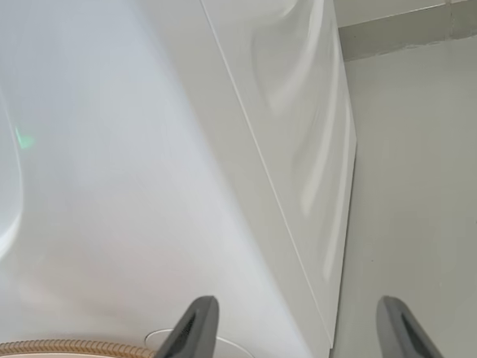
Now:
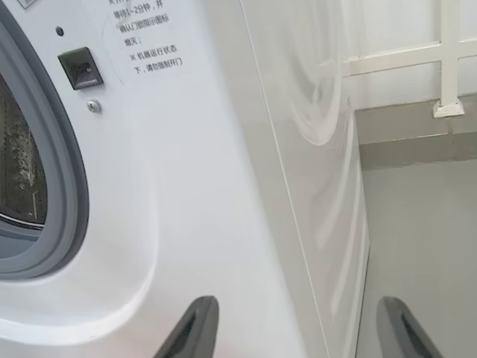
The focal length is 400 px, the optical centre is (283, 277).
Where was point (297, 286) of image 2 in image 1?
[234, 155]
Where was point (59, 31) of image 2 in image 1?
out of view
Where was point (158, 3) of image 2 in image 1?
out of view
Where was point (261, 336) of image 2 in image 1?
[195, 235]
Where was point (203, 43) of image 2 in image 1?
out of view
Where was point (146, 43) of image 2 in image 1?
out of view
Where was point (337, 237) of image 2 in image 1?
[305, 112]
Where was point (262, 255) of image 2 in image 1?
[157, 91]
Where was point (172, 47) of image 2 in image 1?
out of view
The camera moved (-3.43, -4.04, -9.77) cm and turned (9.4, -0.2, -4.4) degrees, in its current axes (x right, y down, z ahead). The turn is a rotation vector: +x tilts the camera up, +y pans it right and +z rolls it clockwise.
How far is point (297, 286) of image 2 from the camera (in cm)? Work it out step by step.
Same point in image 1: (234, 155)
Lens distortion: small
Without the rotation = (234, 155) rotated by (-9.4, 0.2, 4.4) degrees = (244, 221)
Parallax in y = 221 - 286 = -65 px
Pixels from centre = 221 - 277 = -56 px
Depth = (focal length × move down - pixels from centre × move ahead) / parallax = (400 × (-4.04) - (-56) × (-9.77)) / (-65) = (-1616 - 547.12) / (-65) = -2163.12 / (-65) = 33.3 cm
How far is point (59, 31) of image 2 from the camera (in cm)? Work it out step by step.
Same point in image 1: out of view, so can't triangulate
Depth ≈ 23.1 cm
